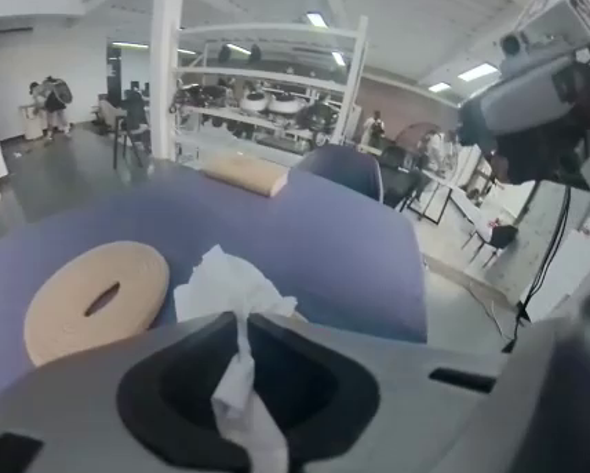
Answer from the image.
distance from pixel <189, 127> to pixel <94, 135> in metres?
2.23
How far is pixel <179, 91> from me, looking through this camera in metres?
1.86
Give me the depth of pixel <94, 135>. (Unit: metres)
2.49
